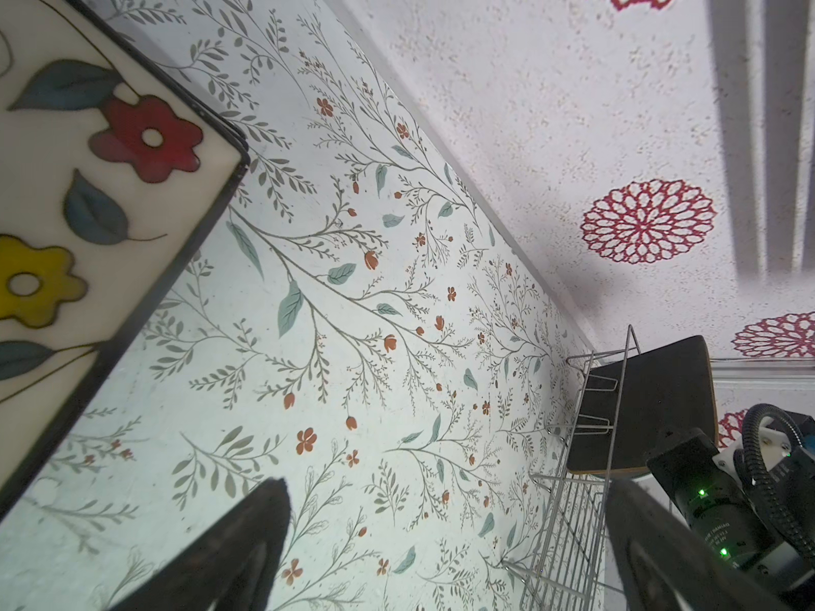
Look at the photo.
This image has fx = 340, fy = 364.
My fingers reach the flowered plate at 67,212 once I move 6.4 in left, 2.2 in up and 3.5 in forward.
